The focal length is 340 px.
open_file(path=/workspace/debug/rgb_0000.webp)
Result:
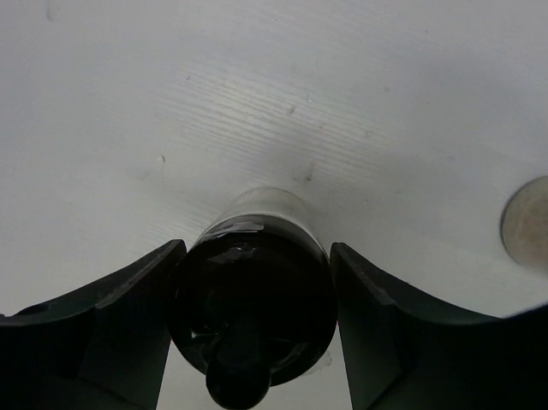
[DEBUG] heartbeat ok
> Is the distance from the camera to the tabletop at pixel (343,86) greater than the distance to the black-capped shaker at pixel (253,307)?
Yep
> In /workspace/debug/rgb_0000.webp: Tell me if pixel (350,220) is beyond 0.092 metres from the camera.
Yep
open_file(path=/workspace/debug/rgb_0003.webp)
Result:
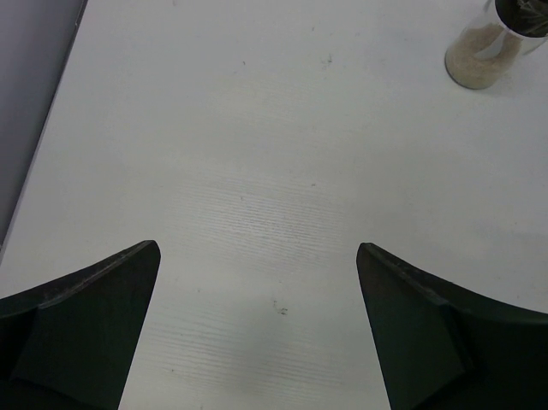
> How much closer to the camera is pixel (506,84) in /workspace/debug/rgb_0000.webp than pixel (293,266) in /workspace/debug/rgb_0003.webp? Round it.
0.12 metres
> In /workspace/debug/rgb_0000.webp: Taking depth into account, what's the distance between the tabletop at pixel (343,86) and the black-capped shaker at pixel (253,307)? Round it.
Roughly 0.16 metres
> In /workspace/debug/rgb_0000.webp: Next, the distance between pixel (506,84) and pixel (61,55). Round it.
Roughly 0.28 metres
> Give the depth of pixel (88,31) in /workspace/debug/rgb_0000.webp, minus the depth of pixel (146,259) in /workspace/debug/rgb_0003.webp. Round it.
0.07 metres
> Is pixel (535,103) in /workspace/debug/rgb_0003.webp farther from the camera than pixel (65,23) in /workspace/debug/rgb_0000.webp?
Yep
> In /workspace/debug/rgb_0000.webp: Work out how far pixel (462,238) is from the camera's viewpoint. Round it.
Roughly 0.22 metres
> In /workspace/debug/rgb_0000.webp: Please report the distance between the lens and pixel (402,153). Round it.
Roughly 0.21 metres
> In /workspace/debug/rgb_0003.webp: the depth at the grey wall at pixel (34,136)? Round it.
Roughly 0.37 metres
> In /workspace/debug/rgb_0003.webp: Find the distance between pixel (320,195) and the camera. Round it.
Roughly 0.34 metres
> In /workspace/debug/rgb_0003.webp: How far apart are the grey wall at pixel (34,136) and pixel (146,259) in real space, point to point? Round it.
Roughly 0.34 metres
